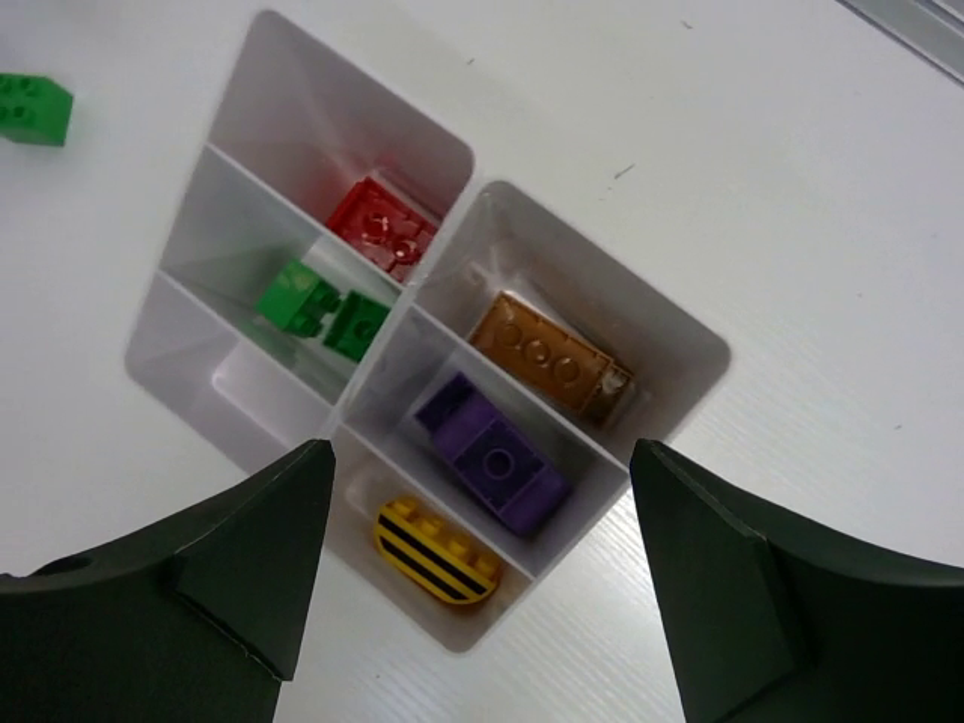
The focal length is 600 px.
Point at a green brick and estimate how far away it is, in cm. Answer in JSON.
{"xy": [35, 104], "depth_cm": 31.9}
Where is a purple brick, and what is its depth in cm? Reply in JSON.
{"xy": [514, 481], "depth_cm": 25.6}
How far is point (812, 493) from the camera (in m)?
0.293
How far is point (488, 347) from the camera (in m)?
0.285
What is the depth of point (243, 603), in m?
0.094
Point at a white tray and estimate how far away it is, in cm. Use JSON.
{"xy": [306, 124], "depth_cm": 24.9}
